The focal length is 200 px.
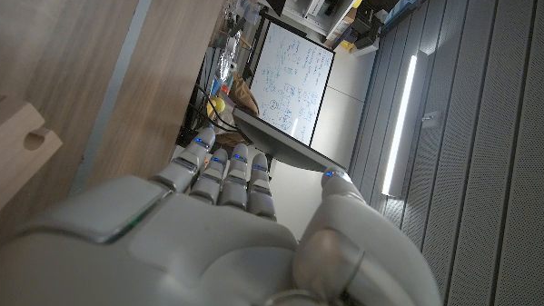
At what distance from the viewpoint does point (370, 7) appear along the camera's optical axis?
6.842 feet

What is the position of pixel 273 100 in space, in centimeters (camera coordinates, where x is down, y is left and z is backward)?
(-49.9, -1.9, -207.6)

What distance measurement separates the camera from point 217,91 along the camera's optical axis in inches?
32.56

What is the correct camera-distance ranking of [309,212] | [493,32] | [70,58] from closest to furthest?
[70,58]
[493,32]
[309,212]

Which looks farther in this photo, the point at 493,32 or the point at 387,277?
the point at 493,32

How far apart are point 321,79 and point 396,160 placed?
1.073 metres

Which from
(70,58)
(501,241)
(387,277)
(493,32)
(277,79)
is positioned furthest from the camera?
(277,79)

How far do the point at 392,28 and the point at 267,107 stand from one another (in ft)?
5.892

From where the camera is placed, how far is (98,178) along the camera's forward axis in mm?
216

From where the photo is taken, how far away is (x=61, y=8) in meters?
0.129

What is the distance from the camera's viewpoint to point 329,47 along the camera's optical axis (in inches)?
93.28

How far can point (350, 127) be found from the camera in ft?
8.014

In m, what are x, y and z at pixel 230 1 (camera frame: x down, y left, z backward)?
(-0.459, 0.137, -0.670)

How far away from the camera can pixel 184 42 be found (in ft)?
1.094

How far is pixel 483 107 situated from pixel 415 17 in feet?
4.398

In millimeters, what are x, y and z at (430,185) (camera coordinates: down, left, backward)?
(224, -1175, -1477)

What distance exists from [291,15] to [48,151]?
8.331ft

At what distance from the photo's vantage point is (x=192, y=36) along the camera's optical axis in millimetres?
360

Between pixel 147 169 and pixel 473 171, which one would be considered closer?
pixel 147 169

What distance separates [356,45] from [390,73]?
470 millimetres

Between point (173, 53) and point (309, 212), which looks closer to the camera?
point (173, 53)

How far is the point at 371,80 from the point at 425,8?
754 mm

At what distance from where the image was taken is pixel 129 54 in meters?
0.206
